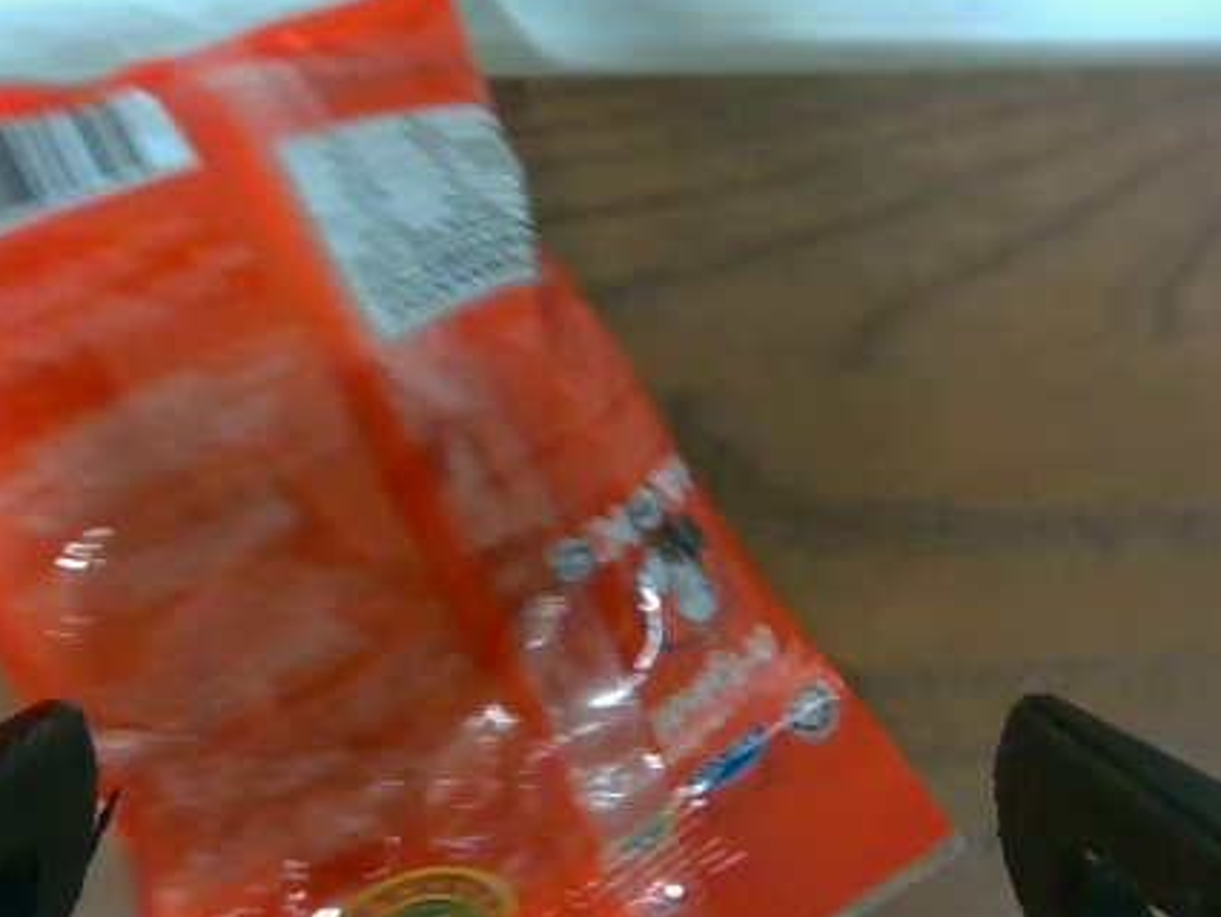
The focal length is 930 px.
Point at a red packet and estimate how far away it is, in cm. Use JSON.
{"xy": [322, 531], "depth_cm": 11.7}
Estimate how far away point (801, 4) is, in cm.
18.9
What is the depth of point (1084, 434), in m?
0.186
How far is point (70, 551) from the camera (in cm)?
11.0
